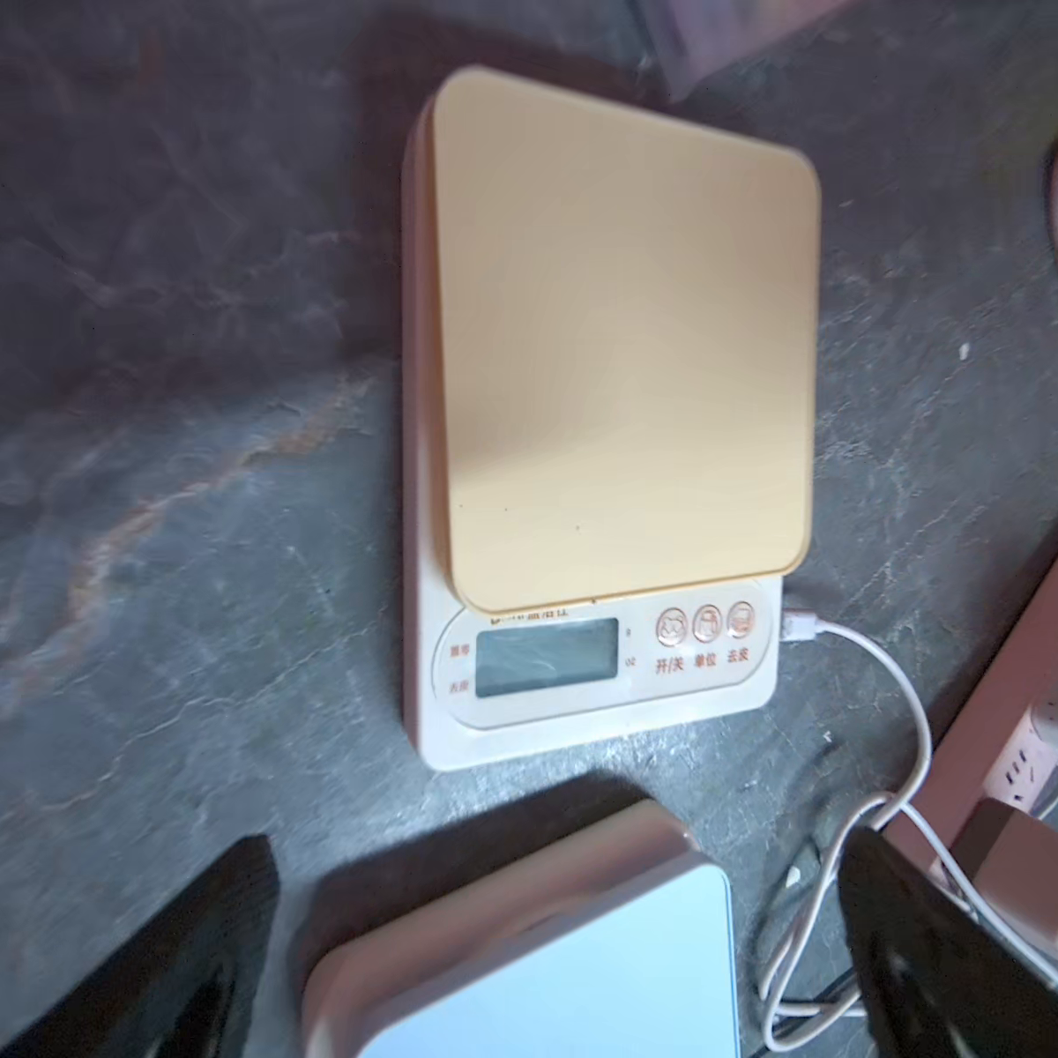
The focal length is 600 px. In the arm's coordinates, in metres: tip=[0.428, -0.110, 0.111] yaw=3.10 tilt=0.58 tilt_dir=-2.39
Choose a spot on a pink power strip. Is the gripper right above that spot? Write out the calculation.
Pink power strip: at (1025, 666)
Spot straight below the gripper: (438, 702)
Offset right in the picture ~ 0.297 m
Offset up in the picture ~ -0.031 m, ignoring height (the point only appears above the landing spot because of the viewpoint)
Picture right, in the arm's axes = (cos(yaw), sin(yaw)) = (cos(3.10), sin(3.10)) = (-0.999, 0.042)
Picture up, in the arm's axes = (-sin(yaw), cos(yaw)) = (-0.042, -0.999)
Move = offset right * picture right + offset up * picture up = 0.297 * (-0.999, 0.042) + (-0.031) * (-0.042, -0.999) = (-0.295, 0.043) m
New position = tip + move = (0.428, -0.110) + (-0.295, 0.043) = (0.133, -0.067) m
Distance to move = sqrt((-0.295)**2 + 0.043**2) = 0.298 m
Lined up (within 0.02 m)? 0.298 >= 0.02, so no
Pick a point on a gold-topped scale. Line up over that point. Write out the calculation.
Gold-topped scale: at (612, 367)
Spot straight below the gripper: (438, 702)
Offset right in the picture ~ 0.046 m
Offset up in the picture ~ 0.086 m
Picture right, in the arm's axes = (cos(yaw), sin(yaw)) = (cos(3.10), sin(3.10)) = (-0.999, 0.042)
Picture up, in the arm's axes = (-sin(yaw), cos(yaw)) = (-0.042, -0.999)
Move = offset right * picture right + offset up * picture up = 0.046 * (-0.999, 0.042) + 0.086 * (-0.042, -0.999) = (-0.050, -0.084) m
New position = tip + move = (0.428, -0.110) + (-0.050, -0.084) = (0.378, -0.194) m
Distance to move = sqrt((-0.050)**2 + (-0.084)**2) = 0.098 m
Lined up already (within 0.02 m)? 0.098 >= 0.02, so no
